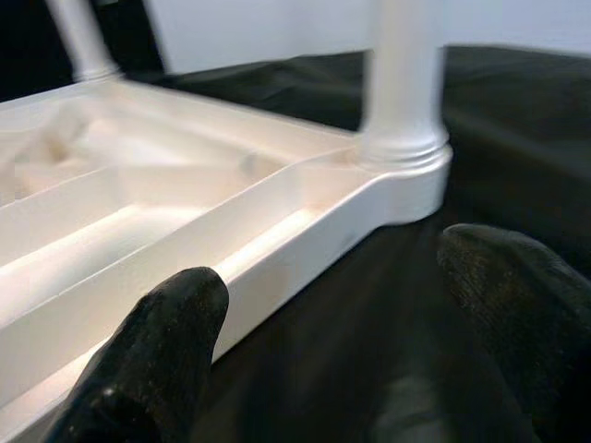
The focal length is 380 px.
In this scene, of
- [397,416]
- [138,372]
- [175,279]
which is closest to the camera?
[138,372]

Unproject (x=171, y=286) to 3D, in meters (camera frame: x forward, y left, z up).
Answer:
(0.080, 0.027, -0.015)

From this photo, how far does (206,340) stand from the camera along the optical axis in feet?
0.27

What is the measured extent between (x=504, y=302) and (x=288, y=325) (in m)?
0.10

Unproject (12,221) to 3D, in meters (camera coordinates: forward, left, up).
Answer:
(0.204, 0.156, -0.003)

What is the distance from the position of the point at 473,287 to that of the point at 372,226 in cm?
11.9

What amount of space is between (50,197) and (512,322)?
0.24 meters

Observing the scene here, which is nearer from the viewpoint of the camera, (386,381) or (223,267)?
(386,381)

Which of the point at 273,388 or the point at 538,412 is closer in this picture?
the point at 538,412

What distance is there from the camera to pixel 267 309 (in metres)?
0.16

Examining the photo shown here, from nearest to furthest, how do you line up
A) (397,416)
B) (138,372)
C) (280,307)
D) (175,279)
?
(138,372) → (175,279) → (397,416) → (280,307)

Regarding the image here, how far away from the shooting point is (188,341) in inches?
2.91

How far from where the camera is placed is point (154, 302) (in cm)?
7.3

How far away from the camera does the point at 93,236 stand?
223 mm

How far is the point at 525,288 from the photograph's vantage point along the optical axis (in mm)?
69

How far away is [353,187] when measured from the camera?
21.2 centimetres

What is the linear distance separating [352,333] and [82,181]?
7.36 inches

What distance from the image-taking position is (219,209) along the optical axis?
0.18 metres

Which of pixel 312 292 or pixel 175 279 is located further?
pixel 312 292

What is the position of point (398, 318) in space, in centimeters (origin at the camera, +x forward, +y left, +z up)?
(15.8, -4.3, -4.3)

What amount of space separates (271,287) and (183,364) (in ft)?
0.28

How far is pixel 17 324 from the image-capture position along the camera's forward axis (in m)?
0.12
